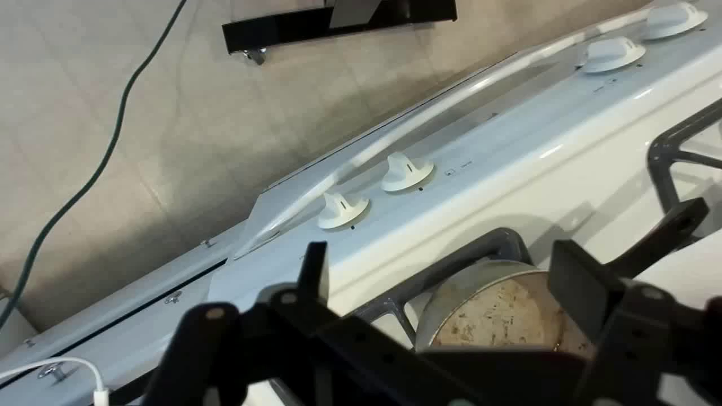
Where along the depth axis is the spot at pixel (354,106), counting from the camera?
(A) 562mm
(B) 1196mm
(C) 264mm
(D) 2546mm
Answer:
(B)
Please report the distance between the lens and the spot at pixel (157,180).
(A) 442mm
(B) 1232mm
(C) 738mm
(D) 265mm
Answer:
(B)
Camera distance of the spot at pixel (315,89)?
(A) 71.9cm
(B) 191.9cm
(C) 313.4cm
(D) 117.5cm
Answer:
(D)
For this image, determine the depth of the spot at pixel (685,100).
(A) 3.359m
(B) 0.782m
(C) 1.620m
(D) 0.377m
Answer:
(D)
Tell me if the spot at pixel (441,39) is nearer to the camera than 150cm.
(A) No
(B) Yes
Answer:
(B)
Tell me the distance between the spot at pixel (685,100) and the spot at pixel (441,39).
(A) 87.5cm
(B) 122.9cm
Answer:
(A)
